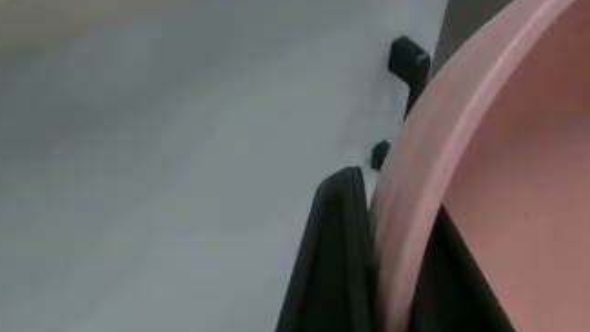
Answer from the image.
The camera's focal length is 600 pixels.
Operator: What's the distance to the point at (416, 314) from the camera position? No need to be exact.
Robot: That's 0.08m.
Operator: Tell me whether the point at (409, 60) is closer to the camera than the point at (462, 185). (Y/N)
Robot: N
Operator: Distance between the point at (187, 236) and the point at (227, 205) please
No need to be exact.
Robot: Roughly 0.03m in a straight line.
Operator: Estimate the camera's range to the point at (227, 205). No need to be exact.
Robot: The camera is 0.34m from the point at (227, 205).
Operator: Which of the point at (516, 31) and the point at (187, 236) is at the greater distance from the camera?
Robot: The point at (187, 236) is farther.
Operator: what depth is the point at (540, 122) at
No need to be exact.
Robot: Looks like 0.13m.
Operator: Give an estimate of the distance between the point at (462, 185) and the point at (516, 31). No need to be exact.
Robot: ~0.05m
